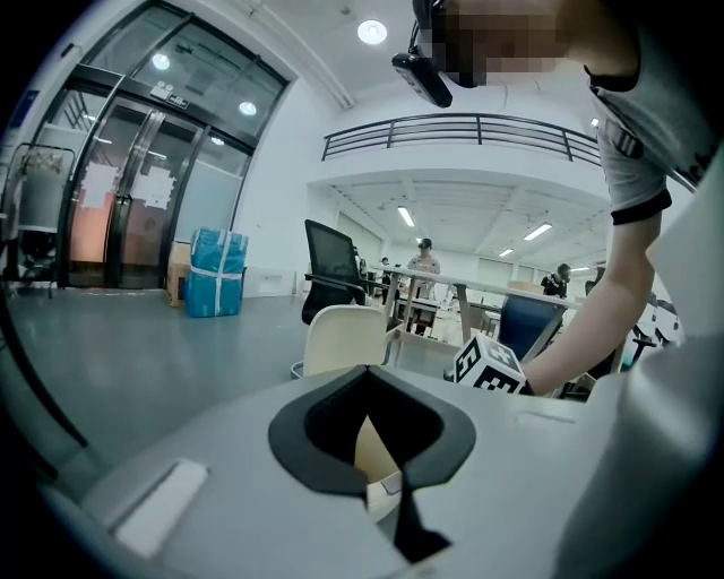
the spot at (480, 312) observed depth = 3647 mm
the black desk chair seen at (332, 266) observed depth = 1039 mm
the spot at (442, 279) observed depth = 492 mm
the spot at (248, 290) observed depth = 2354 mm
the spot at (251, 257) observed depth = 2427 mm
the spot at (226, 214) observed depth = 2156 mm
